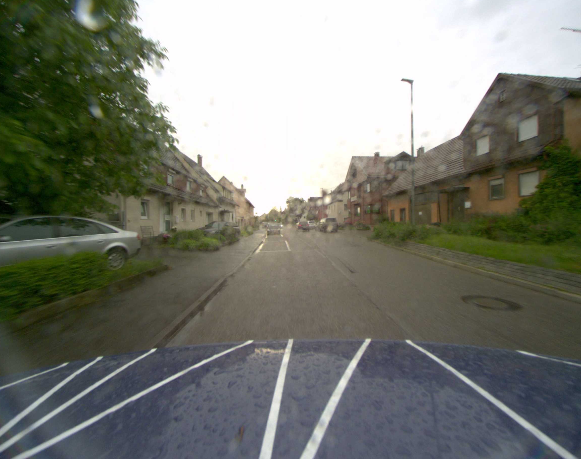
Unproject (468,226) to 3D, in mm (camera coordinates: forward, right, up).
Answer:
(12842, 10034, 192)

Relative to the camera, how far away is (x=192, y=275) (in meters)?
7.10

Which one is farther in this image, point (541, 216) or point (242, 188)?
point (242, 188)

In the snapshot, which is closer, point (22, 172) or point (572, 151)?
point (22, 172)

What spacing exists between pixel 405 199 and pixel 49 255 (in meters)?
23.2

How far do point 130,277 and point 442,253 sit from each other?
9.66 m

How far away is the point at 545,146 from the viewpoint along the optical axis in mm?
10107

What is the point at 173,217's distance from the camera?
14.8 m

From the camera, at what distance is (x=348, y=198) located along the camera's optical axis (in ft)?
148

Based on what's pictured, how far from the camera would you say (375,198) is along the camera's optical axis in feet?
97.0

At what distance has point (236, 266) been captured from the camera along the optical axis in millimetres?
8870

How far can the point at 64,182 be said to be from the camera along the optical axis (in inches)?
279

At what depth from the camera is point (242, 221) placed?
41.2 metres

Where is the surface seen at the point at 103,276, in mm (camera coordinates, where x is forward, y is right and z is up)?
(4846, -3926, -985)

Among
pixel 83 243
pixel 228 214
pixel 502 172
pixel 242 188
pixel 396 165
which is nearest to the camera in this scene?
pixel 83 243

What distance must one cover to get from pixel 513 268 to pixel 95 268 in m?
9.19

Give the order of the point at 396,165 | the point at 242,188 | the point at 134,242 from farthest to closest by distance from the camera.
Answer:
the point at 242,188 > the point at 396,165 > the point at 134,242

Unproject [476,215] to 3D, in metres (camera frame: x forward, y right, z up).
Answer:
(13.80, 11.31, 0.85)

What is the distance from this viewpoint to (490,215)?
506 inches

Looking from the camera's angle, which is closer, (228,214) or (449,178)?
(449,178)

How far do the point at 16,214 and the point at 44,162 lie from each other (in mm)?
4597

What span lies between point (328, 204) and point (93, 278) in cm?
5039

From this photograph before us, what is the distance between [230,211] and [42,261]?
86.0 ft
